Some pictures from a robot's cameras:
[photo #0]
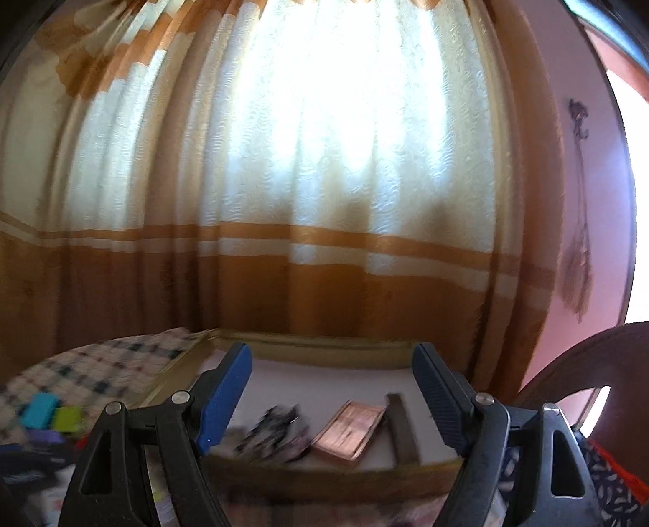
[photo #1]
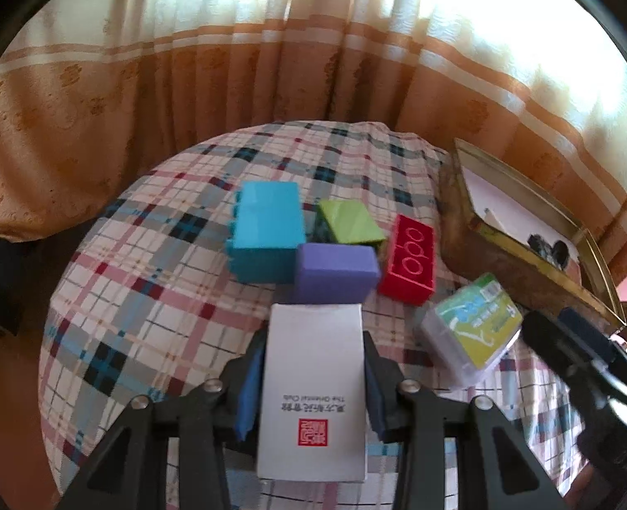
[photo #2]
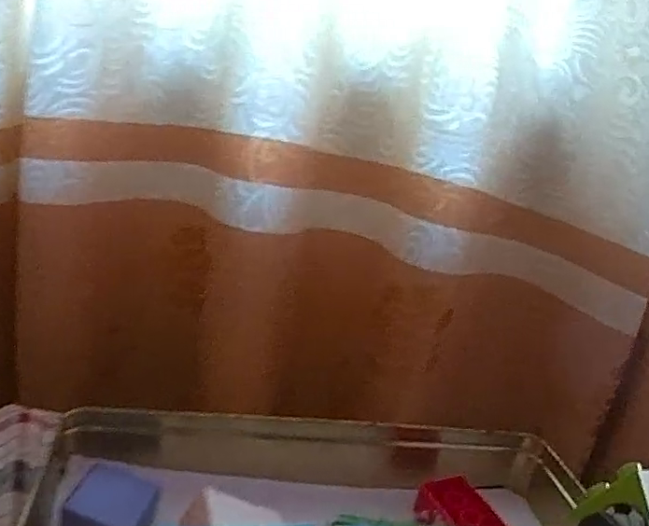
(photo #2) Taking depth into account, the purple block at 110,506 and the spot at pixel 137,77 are 33.2 centimetres apart.
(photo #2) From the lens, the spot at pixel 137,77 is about 42.7 centimetres away.
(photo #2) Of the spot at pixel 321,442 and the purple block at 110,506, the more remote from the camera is the spot at pixel 321,442.
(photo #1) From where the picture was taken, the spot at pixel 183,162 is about 21.1 centimetres away.
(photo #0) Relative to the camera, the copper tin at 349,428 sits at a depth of 19.3 centimetres.
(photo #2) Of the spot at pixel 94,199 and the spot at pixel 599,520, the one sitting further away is the spot at pixel 94,199.
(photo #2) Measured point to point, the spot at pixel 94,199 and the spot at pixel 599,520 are 38.9 centimetres apart.
